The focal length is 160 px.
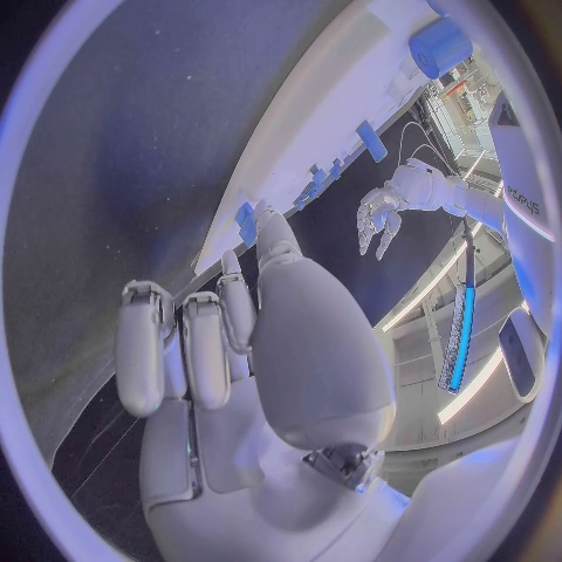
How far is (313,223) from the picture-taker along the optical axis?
3.762 feet

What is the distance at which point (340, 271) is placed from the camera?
4.044 feet

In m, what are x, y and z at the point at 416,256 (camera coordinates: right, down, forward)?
(1.262, -0.170, 1.083)

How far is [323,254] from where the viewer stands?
1.21m

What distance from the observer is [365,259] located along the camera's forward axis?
46.05 inches

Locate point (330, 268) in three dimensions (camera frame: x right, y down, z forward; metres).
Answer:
(0.447, -0.078, 1.235)

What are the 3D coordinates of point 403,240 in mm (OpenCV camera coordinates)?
(1083, -272, 1069)

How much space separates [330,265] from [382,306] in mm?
626

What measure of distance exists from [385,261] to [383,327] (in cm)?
166.5

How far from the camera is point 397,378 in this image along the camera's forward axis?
6.953 feet

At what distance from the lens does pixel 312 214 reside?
1.13 meters

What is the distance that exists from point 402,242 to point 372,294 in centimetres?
44.8

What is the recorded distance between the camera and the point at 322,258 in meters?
1.22

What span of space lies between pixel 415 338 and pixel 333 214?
286.0 centimetres

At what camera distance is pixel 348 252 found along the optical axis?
1.18m

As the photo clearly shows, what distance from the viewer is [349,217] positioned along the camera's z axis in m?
1.09
